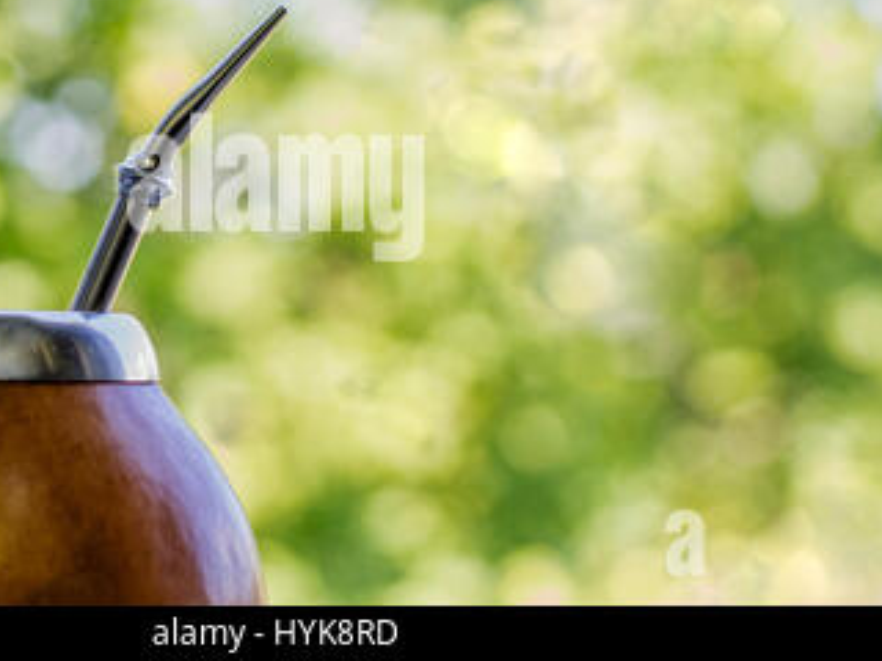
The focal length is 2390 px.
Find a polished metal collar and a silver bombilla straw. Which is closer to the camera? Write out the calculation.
Polished metal collar: pixel (9, 348), depth ≈ 39.3 cm
Silver bombilla straw: pixel (155, 177), depth ≈ 43.4 cm
Depths: 39.3 < 43.4
Closer: polished metal collar
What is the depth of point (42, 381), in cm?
39.2
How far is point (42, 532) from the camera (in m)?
0.38
